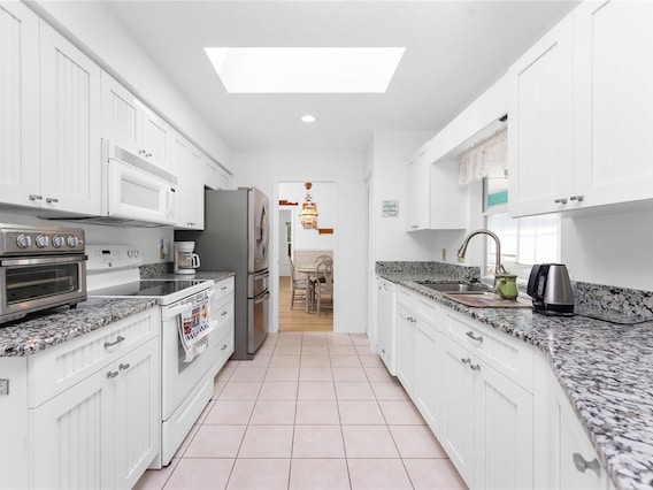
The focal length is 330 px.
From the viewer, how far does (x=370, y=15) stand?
1.78 m

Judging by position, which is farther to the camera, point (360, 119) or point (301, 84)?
point (360, 119)

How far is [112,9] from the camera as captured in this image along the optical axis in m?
1.68

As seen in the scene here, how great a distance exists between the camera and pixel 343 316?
14.1 ft

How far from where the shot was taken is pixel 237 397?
2.48 metres

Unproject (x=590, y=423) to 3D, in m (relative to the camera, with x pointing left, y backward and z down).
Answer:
(-0.46, -0.59, 0.31)

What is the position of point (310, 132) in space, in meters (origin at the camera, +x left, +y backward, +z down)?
(0.18, -3.61, -1.24)

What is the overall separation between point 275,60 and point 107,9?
4.09 ft

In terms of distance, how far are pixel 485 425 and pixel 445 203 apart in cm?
201

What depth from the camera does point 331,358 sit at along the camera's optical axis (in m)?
3.38

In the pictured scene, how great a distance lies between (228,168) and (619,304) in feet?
12.5

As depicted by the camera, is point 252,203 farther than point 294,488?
Yes

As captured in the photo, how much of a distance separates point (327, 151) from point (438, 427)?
337 cm

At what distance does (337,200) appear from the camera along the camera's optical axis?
4300 mm

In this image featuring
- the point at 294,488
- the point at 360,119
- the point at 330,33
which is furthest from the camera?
the point at 360,119

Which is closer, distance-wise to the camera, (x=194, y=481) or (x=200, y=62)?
(x=194, y=481)

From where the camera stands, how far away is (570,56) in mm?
1294

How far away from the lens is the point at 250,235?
10.8 feet

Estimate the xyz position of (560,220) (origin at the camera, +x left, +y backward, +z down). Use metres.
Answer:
(-1.32, -1.91, -0.14)

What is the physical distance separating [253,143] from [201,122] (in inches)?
34.6

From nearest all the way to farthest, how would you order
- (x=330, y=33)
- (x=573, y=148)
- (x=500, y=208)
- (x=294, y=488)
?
(x=573, y=148)
(x=294, y=488)
(x=330, y=33)
(x=500, y=208)

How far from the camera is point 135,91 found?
1.98 meters

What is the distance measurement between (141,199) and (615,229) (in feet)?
8.19
